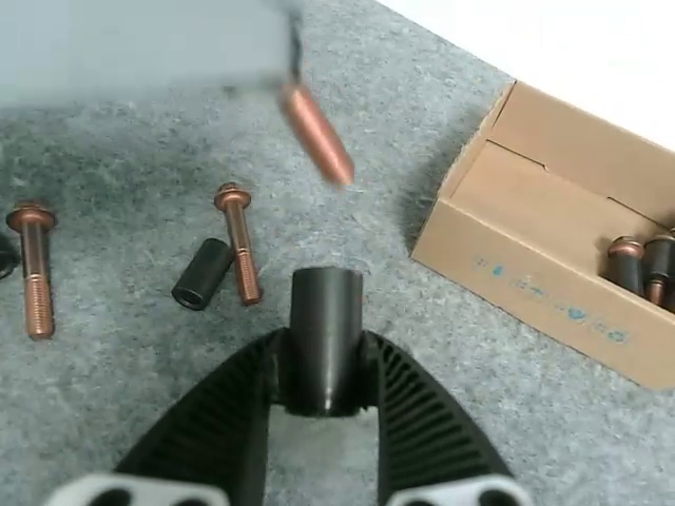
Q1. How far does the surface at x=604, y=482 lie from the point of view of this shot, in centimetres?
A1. The depth of the surface at x=604, y=482 is 21.9 cm.

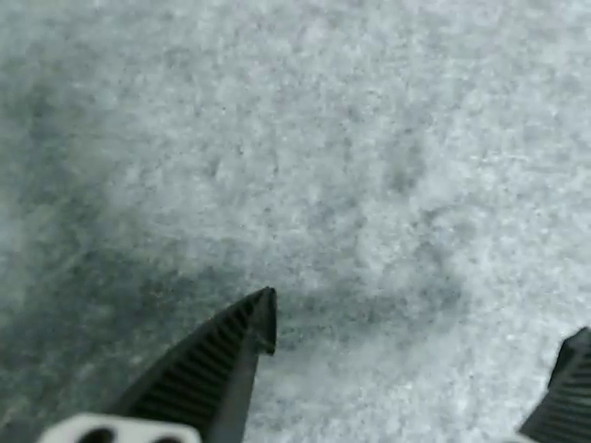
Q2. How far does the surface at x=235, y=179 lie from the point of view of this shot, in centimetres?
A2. The depth of the surface at x=235, y=179 is 14.2 cm.

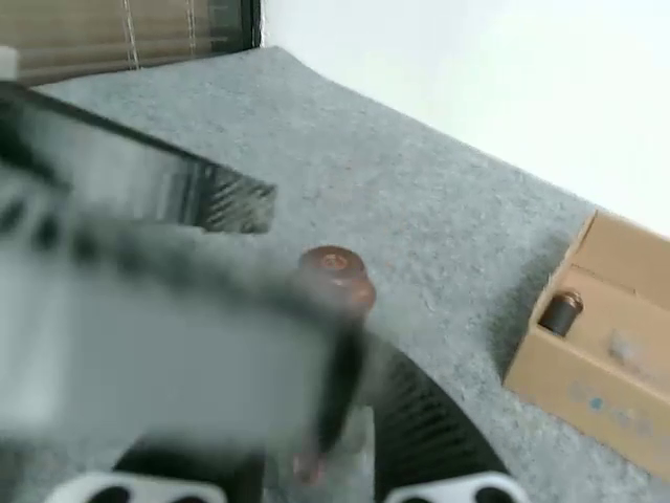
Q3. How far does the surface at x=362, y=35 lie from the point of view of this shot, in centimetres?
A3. The depth of the surface at x=362, y=35 is 60.5 cm.

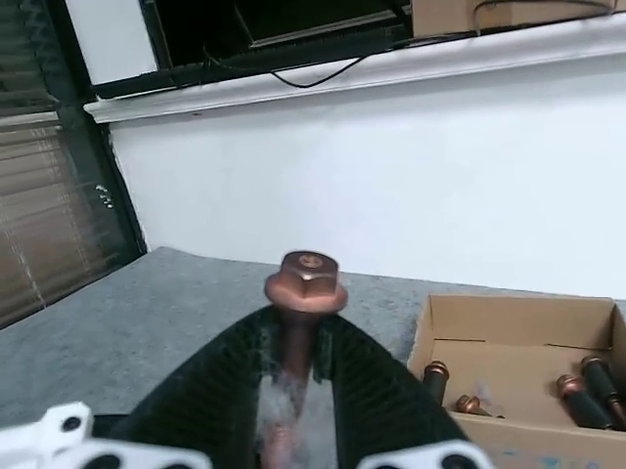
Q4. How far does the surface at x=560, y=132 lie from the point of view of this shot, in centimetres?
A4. The depth of the surface at x=560, y=132 is 41.8 cm.

